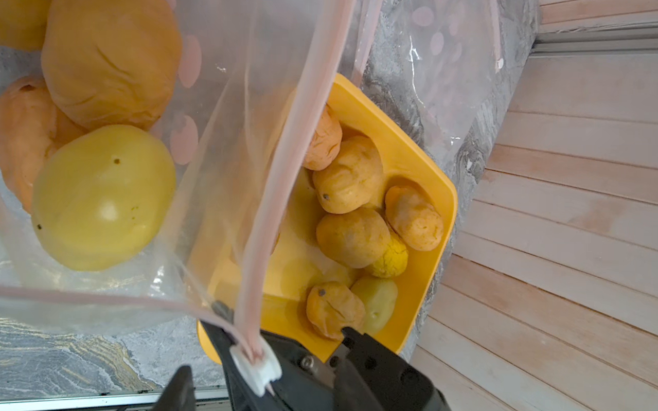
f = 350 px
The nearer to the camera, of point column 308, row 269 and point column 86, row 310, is point column 86, row 310.
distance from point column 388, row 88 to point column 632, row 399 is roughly 57 centimetres
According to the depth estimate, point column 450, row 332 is 77 centimetres from the camera.
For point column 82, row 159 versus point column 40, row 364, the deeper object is point column 40, row 364.
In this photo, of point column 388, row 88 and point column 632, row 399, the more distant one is point column 632, row 399.
